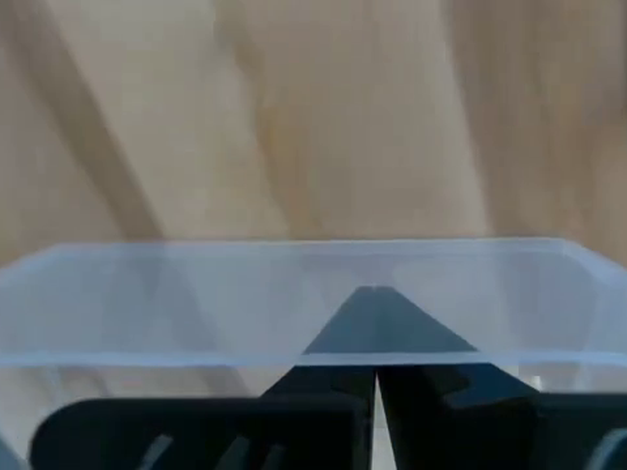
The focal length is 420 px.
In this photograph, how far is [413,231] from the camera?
0.380ft

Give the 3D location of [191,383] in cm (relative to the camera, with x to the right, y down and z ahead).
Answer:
(-4.1, 5.1, 14.7)

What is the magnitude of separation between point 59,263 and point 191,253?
4.0 cm

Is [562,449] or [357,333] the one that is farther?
[357,333]

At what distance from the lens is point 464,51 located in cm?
9.8

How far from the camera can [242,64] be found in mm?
103

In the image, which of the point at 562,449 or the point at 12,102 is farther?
the point at 12,102

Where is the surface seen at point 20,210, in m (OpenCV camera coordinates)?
(-0.081, -0.007, 0.122)

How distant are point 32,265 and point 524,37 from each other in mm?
147

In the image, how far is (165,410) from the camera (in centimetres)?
3.6

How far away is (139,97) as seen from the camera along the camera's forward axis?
108 millimetres

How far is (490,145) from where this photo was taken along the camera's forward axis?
0.105m

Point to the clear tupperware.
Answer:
[306,300]

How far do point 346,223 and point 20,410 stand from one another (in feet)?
0.468

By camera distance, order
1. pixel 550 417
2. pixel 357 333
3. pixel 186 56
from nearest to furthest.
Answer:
pixel 550 417, pixel 357 333, pixel 186 56

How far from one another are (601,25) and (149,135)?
0.112 metres

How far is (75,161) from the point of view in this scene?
11.5cm

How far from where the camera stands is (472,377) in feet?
0.201
